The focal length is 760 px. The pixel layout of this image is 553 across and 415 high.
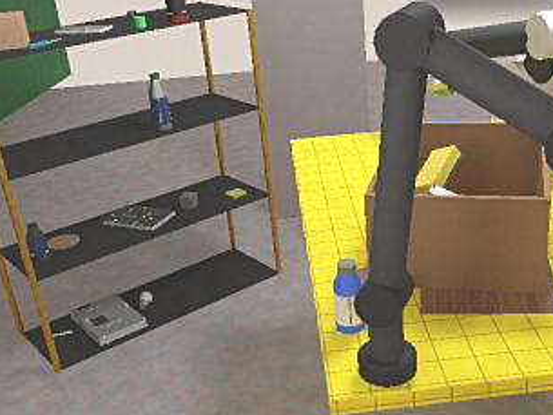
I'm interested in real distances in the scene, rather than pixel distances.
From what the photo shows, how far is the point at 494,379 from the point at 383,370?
15.9 cm

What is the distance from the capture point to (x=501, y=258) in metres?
1.23

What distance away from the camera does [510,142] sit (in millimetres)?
1546

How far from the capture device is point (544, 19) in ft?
5.04

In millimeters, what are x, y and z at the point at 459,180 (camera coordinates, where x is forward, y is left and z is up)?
(1610, -393, 58)

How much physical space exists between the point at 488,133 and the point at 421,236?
404 mm

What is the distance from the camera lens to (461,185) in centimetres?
161.4

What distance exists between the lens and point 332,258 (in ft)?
4.70

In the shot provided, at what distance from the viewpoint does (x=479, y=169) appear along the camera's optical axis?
158.8cm

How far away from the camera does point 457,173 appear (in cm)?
160.5

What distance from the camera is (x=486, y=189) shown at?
63.01 inches

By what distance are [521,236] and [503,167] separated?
393 millimetres

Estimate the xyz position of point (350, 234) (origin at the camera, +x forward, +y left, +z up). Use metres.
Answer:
(1.519, -0.151, -0.054)

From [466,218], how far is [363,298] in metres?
0.30
